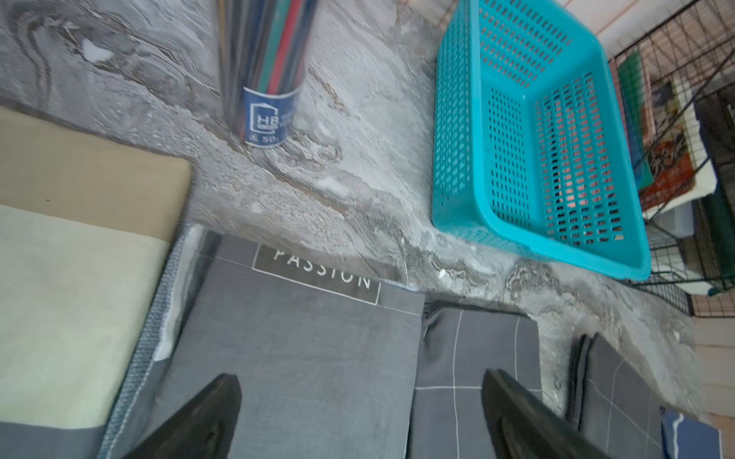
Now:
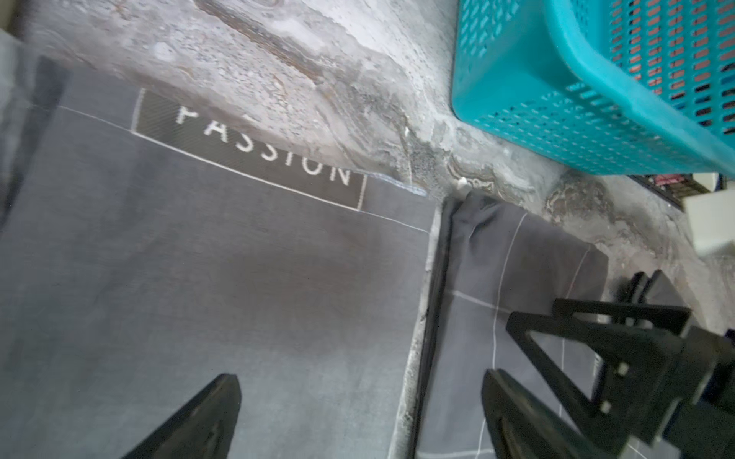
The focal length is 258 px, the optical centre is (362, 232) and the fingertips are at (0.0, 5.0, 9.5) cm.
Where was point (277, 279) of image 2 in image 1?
[325, 352]
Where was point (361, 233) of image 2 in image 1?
[378, 319]
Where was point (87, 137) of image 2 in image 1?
[230, 274]
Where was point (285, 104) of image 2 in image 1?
[325, 231]
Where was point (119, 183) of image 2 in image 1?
[243, 298]
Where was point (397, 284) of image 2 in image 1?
[402, 352]
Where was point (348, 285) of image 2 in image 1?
[370, 355]
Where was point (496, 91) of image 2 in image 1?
[458, 222]
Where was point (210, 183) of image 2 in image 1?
[289, 292]
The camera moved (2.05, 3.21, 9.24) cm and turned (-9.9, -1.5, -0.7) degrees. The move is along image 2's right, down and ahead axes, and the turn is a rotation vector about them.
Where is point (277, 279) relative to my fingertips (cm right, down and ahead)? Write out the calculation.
In image 1: (325, 352)
Lens distortion: small
Without the rotation = (325, 352) rotated by (9.9, 1.5, 0.7) degrees = (333, 301)
Parallax in x = 333 - 277 = 56 px
Pixels from centre = 333 - 362 = -29 px
Depth = (focal length × move right - pixels from centre × move ahead) / parallax = (258 × 2.05 - (-29) × 9.24) / 56 = (528.9 - (-267.96)) / 56 = 796.86 / 56 = 14.2 cm
Right of the camera ≈ -4.7 cm
Down from the camera ≈ 2.4 cm
From the fingertips = (right, down, depth) - fingertips = (-4.7, 2.4, 14.2) - (0.0, 5.0, 9.5) = (-4.7, -2.6, 4.7) cm
Would the fingertips close on that exact spot? no
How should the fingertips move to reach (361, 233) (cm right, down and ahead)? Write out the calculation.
In image 1: (378, 319)
Lens distortion: small, but non-square pixels can throw off triangulation
Estimated depth ≈ 15.1 cm
Right of the camera = (x - centre x) × depth / focal length = (361 - 362) × 15.1 / 258 = -0.1 cm
Down from the camera = (y - centre y) × depth / focal length = (233 - 232) × 15.1 / 258 = 0.1 cm
From the fingertips = (right, down, depth) - fingertips = (-0.1, 0.1, 15.1) - (0.0, 5.0, 9.5) = (-0.1, -4.9, 5.6) cm
Would the fingertips close on that exact spot? no
